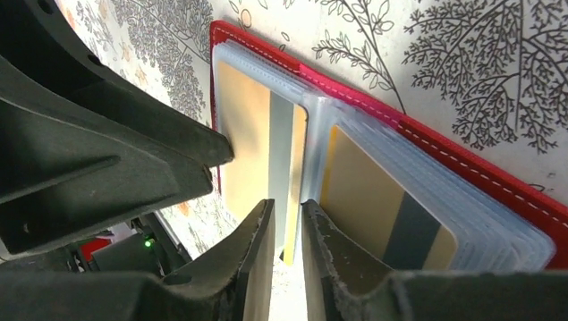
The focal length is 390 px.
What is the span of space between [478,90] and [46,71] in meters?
0.178

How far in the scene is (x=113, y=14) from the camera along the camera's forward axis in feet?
0.967

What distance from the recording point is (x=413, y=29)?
101 mm

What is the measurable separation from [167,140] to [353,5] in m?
0.105

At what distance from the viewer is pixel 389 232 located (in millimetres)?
107

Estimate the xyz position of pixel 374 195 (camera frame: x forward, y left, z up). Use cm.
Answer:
(11.0, -2.6, -1.0)

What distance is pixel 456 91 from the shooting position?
0.097 m

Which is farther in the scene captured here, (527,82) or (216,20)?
(216,20)

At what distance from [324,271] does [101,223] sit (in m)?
0.106

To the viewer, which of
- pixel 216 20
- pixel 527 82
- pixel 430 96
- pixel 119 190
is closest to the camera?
pixel 527 82

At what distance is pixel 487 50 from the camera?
88 mm

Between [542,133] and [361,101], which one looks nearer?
[542,133]

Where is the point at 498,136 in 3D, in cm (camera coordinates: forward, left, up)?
(9.2, -5.2, 0.6)

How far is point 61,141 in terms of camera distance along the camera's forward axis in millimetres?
144

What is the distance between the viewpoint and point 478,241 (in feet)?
0.274

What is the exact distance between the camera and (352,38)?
0.388 feet

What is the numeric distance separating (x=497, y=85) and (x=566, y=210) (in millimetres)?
32

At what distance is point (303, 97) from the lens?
13.0 cm

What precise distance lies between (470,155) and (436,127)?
0.012m

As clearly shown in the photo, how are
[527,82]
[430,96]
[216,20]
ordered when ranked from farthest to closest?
1. [216,20]
2. [430,96]
3. [527,82]

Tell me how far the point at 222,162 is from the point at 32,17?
104 millimetres

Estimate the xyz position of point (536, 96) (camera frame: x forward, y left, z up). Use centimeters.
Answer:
(8.3, -5.5, 1.4)

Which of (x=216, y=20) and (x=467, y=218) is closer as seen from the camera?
(x=467, y=218)
